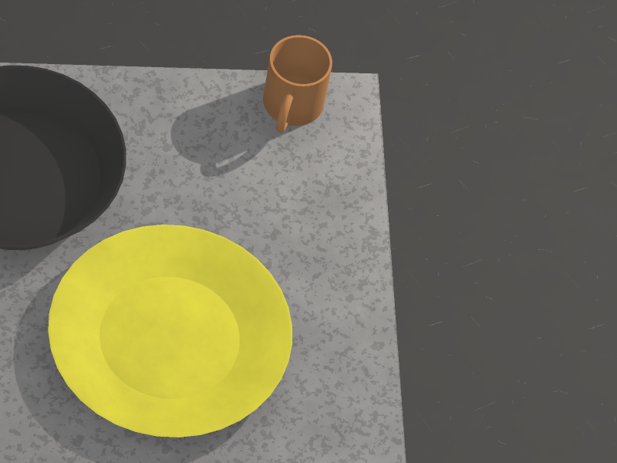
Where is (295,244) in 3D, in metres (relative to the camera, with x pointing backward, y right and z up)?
(-2.794, -0.014, -0.014)

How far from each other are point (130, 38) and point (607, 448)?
3.211ft

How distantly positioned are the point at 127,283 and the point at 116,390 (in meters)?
0.135

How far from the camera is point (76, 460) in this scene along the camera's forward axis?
2623 millimetres

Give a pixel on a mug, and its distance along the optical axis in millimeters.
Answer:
[297, 81], 2906 millimeters

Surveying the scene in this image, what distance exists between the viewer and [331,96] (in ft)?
9.532

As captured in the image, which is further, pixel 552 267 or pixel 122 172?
pixel 552 267

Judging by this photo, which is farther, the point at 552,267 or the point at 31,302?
the point at 552,267

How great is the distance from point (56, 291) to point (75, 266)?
0.124 ft

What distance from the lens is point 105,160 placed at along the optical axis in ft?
9.207

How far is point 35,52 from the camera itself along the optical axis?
152.91 inches

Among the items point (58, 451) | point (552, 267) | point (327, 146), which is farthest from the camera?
point (552, 267)

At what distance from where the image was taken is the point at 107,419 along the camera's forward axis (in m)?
2.626

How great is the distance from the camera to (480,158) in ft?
12.706

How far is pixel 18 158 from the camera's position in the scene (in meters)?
2.808

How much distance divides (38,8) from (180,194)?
3.908ft

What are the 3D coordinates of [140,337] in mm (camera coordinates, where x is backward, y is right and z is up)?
(-2704, -180, -114)

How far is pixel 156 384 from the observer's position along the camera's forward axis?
2.676 meters
